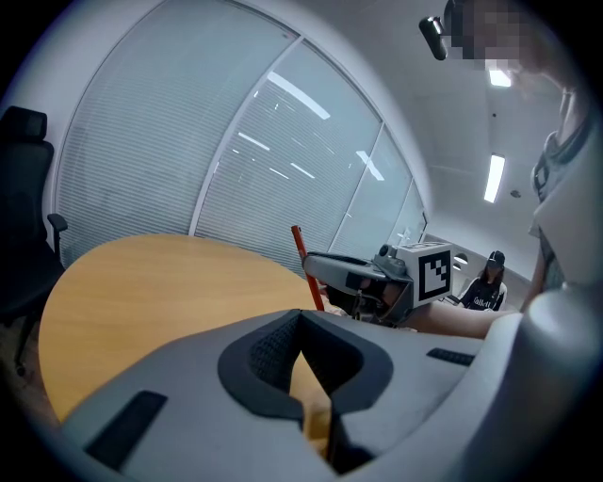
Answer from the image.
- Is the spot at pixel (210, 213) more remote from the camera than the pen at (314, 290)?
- yes
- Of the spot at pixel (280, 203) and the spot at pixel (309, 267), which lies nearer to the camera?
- the spot at pixel (309, 267)
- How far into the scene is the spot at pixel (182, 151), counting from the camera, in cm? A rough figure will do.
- about 55 cm
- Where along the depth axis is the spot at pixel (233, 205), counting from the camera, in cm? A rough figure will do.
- about 81 cm
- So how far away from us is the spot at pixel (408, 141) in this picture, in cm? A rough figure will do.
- about 149 cm
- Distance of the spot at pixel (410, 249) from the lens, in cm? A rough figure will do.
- about 15 cm
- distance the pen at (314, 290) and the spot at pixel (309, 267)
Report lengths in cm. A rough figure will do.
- about 3 cm
